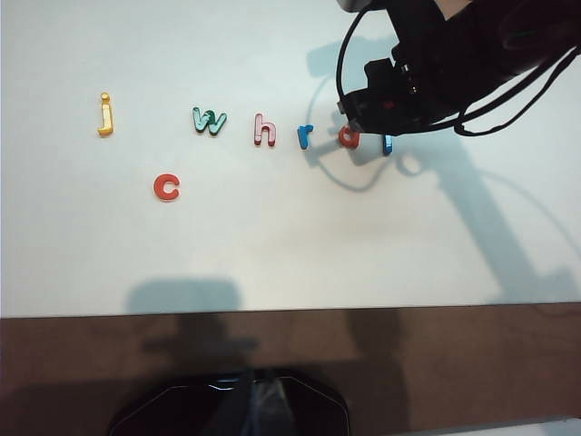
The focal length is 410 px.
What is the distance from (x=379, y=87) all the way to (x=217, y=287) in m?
0.216

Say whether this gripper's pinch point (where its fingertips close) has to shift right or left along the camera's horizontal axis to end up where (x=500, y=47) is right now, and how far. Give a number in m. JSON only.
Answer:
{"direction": "right", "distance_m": 0.130}

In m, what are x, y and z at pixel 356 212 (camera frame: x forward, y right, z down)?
(0.408, 0.058, -0.007)

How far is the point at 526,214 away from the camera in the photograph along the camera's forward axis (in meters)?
0.438

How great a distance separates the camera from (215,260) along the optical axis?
14.78 inches

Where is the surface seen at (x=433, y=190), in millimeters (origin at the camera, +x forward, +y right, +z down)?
(428, 140, -30)

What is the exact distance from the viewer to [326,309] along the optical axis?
15.09 inches

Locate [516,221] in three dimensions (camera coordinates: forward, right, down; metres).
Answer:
(0.435, 0.229, 0.002)

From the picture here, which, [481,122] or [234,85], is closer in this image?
[234,85]

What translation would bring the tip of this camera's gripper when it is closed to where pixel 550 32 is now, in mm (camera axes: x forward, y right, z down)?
(129, 146, -139)

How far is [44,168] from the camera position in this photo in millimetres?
371

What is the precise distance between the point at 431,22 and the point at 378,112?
0.230ft

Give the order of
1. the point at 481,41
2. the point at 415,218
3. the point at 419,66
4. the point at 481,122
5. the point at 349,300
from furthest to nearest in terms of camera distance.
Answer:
the point at 481,122
the point at 415,218
the point at 349,300
the point at 419,66
the point at 481,41

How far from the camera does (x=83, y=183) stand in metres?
0.373

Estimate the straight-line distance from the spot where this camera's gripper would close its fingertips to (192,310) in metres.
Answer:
0.283

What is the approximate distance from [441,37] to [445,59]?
15mm

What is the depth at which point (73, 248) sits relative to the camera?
0.359 meters

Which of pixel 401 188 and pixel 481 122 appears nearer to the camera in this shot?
pixel 401 188

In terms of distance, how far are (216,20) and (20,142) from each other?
0.737ft

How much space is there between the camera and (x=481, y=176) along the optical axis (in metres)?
0.441

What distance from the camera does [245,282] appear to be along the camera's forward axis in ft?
1.230

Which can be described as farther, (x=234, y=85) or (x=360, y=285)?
(x=234, y=85)

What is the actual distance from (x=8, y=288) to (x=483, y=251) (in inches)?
17.16

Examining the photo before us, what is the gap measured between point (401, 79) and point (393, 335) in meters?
0.673

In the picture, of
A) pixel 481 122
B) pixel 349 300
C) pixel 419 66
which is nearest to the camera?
pixel 419 66

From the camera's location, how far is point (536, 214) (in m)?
0.440

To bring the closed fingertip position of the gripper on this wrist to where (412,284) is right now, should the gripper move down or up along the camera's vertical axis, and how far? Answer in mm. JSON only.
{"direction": "down", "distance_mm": 26}
